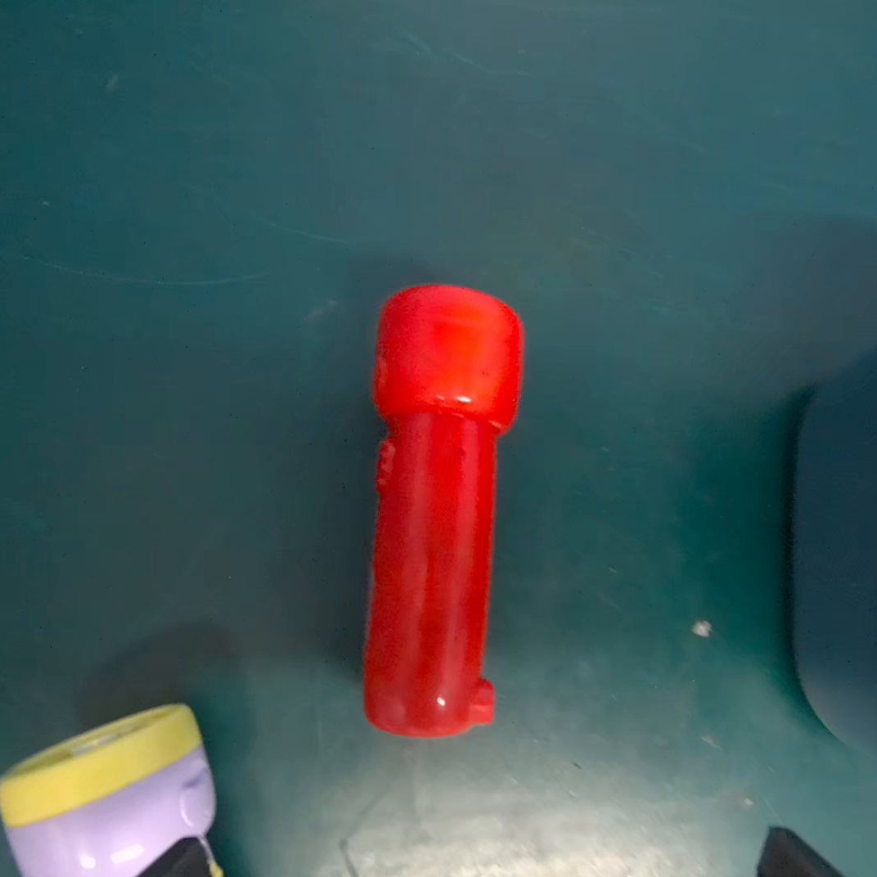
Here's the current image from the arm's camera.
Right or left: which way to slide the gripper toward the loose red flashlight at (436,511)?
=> Pretty sure it's left.
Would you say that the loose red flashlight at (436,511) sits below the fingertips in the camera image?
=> No.
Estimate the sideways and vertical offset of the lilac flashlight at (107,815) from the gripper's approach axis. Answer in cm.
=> It's 9.0 cm to the left and 3.2 cm down in the gripper's frame.
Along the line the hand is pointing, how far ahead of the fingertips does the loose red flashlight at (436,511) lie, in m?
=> About 0.075 m along the axis.
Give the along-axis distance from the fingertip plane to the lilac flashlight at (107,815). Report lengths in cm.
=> Approx. 2.4 cm.
